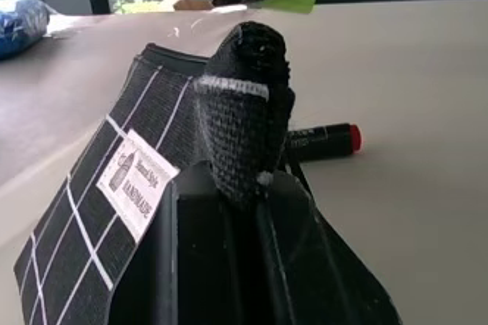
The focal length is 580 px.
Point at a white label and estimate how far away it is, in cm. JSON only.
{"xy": [135, 177], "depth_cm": 17.2}
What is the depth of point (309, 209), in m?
0.075
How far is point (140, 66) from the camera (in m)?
0.203
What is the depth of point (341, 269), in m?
0.068
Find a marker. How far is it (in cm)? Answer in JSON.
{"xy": [328, 140], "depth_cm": 32.4}
